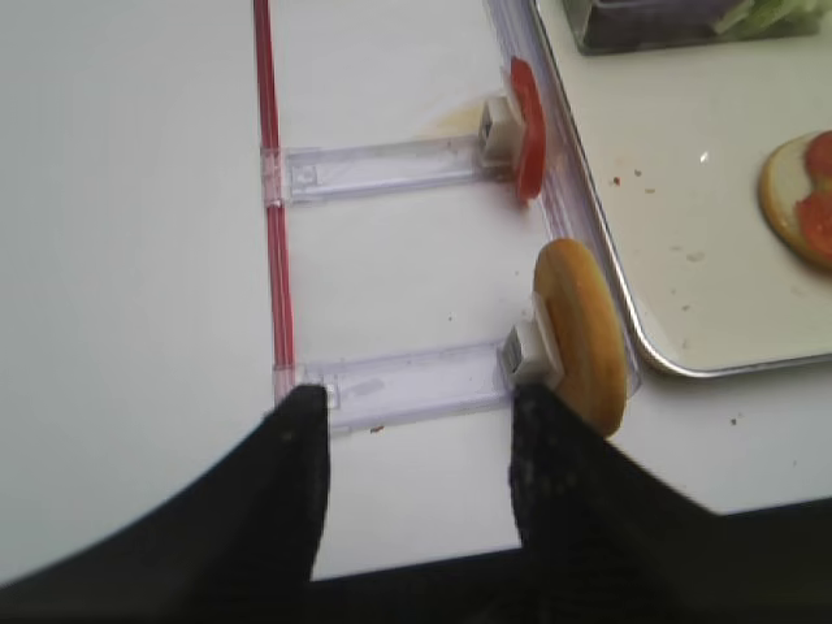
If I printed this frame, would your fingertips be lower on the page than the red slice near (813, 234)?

yes

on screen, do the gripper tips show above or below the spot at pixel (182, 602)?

above

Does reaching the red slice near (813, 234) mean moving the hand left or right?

right

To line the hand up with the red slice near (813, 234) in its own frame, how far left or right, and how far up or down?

right: 22.7 centimeters; down: 3.8 centimeters

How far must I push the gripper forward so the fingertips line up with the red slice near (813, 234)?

around 24.5 centimeters

